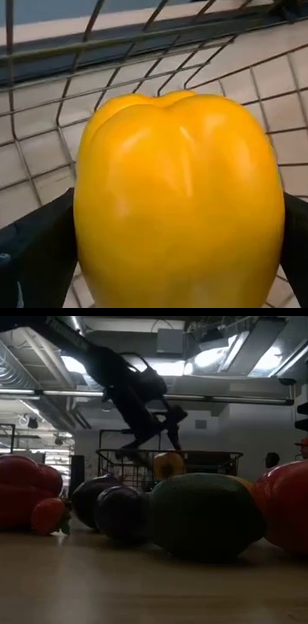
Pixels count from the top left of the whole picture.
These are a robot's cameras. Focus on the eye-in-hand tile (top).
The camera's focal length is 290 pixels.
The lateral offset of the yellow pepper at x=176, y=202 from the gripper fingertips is 0.003 metres left.
